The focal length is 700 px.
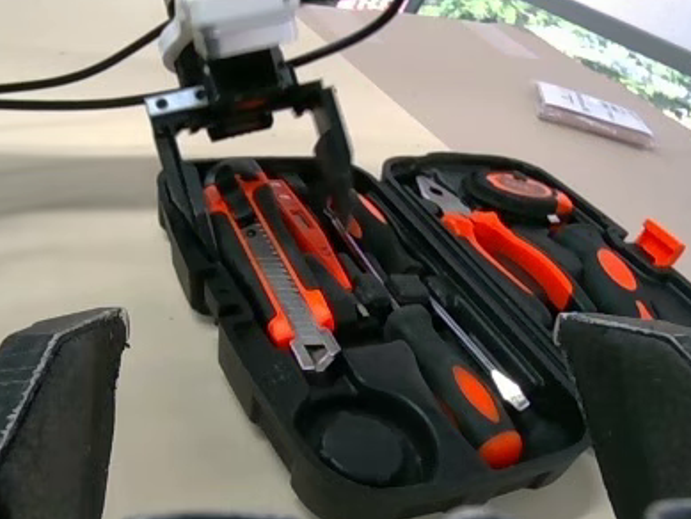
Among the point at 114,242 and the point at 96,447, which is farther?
the point at 114,242

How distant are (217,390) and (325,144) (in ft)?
0.477

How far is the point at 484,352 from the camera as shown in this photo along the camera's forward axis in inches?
13.03

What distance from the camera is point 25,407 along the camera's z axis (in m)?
0.063

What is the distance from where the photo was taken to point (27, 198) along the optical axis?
38.2 cm

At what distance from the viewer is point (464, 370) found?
1.015 feet

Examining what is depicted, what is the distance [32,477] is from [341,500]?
199 millimetres

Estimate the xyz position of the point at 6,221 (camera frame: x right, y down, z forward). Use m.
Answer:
(-0.179, -0.020, 0.360)

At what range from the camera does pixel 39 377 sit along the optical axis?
0.219ft

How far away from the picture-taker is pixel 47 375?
0.067 meters

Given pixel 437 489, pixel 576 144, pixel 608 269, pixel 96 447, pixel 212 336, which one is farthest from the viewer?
pixel 576 144

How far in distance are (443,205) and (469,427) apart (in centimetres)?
18.6

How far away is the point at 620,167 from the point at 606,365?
642 mm

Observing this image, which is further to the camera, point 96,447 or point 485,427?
point 485,427

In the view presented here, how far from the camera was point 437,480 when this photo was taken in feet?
0.854

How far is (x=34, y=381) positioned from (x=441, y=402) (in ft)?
0.806

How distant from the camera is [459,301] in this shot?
35.5 centimetres

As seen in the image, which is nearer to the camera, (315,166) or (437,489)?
(437,489)

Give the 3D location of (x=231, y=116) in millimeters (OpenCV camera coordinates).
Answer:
(-57, -72, 355)

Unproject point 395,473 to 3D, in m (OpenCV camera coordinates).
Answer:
(0.019, 0.082, 0.263)

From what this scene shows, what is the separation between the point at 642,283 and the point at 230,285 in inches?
9.52

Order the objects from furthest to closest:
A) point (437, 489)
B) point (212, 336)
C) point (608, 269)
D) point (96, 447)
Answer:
1. point (608, 269)
2. point (212, 336)
3. point (437, 489)
4. point (96, 447)

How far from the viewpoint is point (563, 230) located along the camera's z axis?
1.455ft
